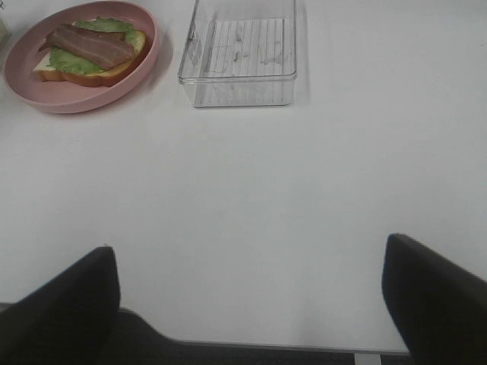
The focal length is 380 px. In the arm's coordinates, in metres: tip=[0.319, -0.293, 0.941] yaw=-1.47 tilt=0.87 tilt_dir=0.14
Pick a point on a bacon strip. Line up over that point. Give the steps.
Bacon strip: at (107, 52)
Going straight down, the gripper lands at: (249, 334)
Gap right in the image ~ -0.170 m
Gap up in the image ~ 0.324 m
Image right, in the arm's axes = (cos(yaw), sin(yaw)) = (cos(-1.47), sin(-1.47)) = (0.101, -0.995)
Image up, in the arm's axes = (-sin(yaw), cos(yaw)) = (0.995, 0.101)
Move = gap right * image right + gap up * image up = -0.170 * (0.101, -0.995) + 0.324 * (0.995, 0.101) = (0.305, 0.202) m
Target = tip + move = (0.319, -0.293) + (0.305, 0.202) = (0.624, -0.091) m
Distance to move = sqrt(0.305**2 + 0.202**2) = 0.366 m
Lined up before moving (within 0.02 m)? 0.366 >= 0.02, so no
